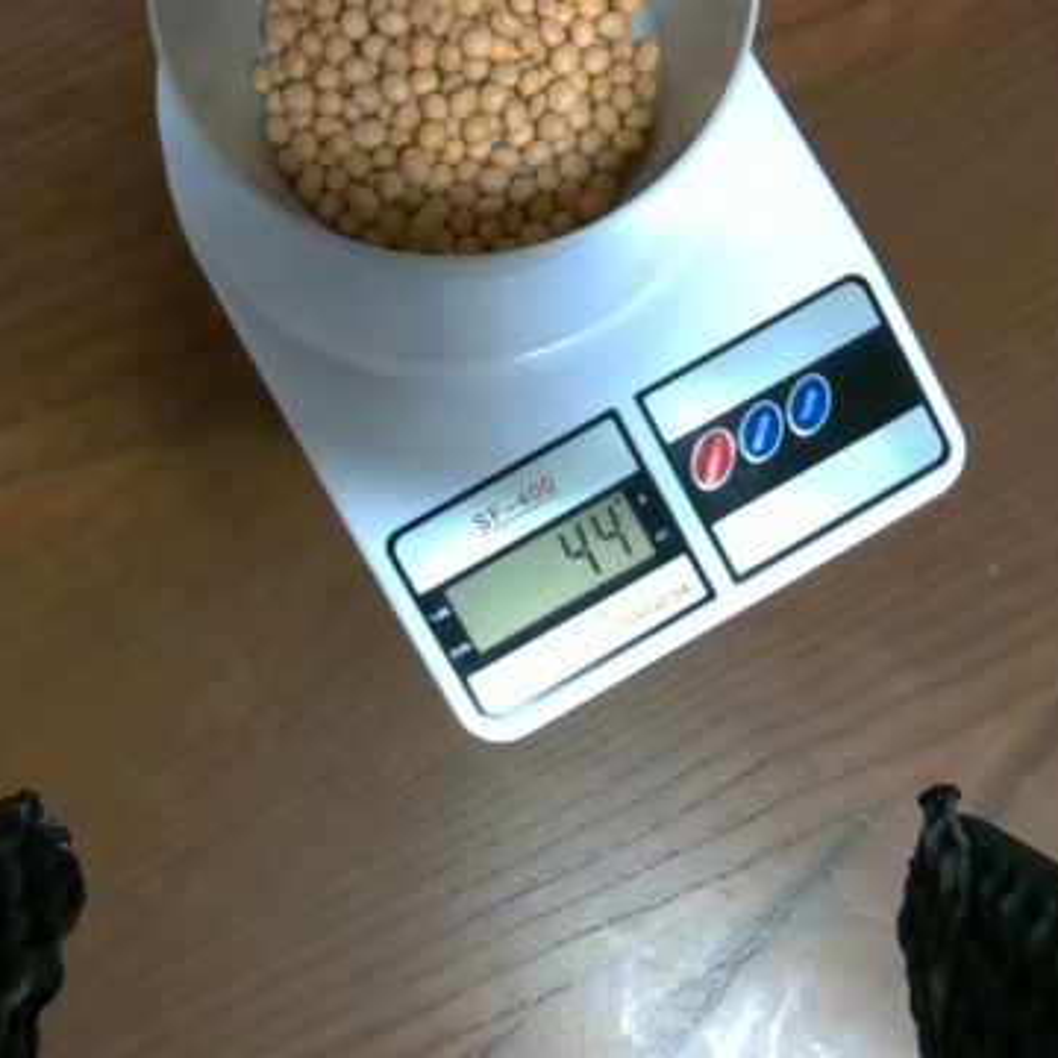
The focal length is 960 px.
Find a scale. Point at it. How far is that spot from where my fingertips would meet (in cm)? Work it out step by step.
Where the fingertips would meet: pixel (489, 867), depth ≈ 9.5 cm
Scale: pixel (624, 424), depth ≈ 24.4 cm
Forward = object depth - fingertip depth = 24.4 - 9.5 = 14.9 cm
Right of the fingertips ≈ 3.3 cm
Down from the fingertips ≈ -6.0 cm
Straight-line distance = √(forward² + right² + down²) = √(14.9² + 3.3² + (-6.0)²) = 16.4 cm
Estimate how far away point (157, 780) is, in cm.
25.7
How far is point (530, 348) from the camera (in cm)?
23.2
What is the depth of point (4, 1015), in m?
0.091
